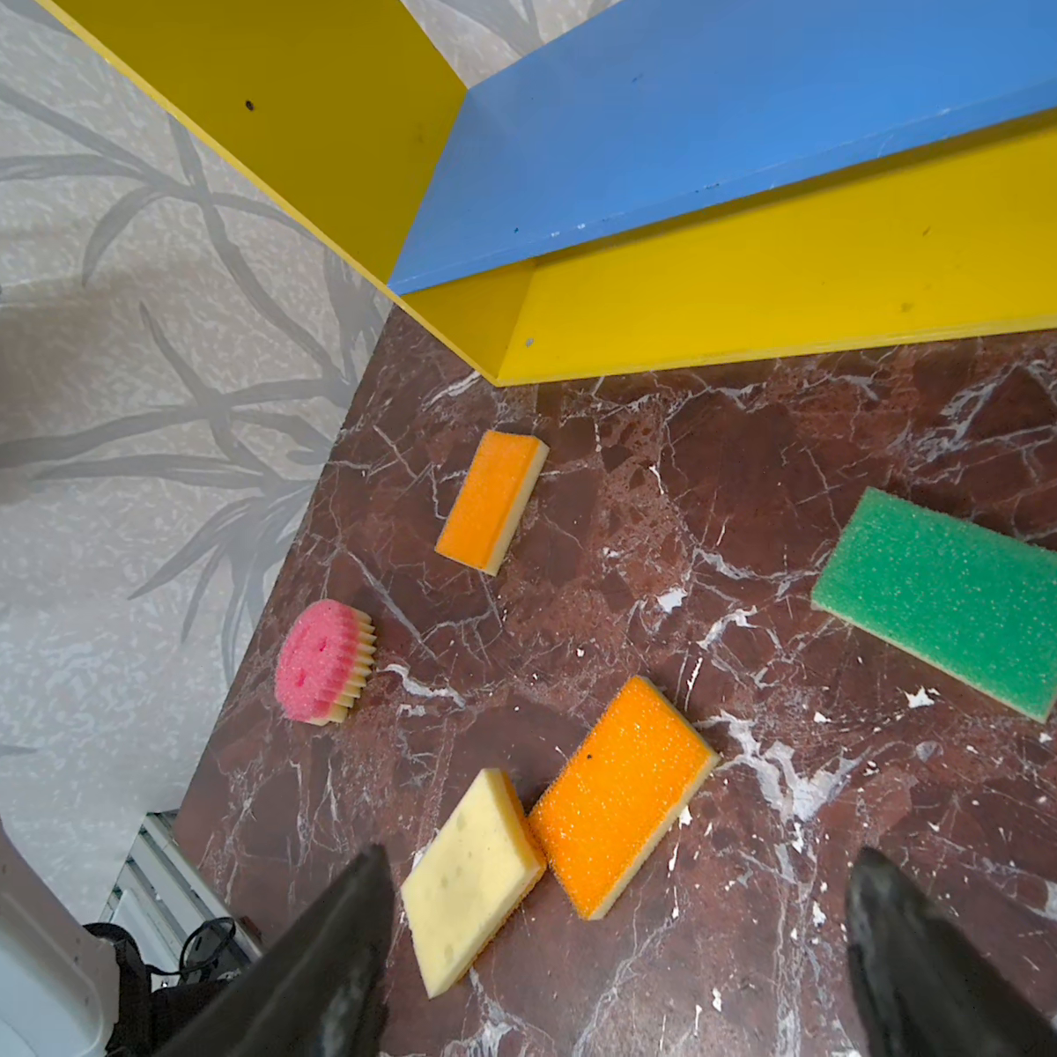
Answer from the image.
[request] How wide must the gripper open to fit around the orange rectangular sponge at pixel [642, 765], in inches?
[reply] It measures about 2.9 inches.
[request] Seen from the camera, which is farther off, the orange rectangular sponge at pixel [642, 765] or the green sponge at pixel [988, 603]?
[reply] The orange rectangular sponge, by depth.
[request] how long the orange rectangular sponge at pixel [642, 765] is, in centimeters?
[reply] Probably 11.7 centimeters.
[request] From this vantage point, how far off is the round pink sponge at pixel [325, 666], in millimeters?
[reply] About 533 millimeters from the camera.
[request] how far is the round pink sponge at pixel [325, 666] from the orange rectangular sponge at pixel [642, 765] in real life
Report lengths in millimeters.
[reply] About 331 millimeters.
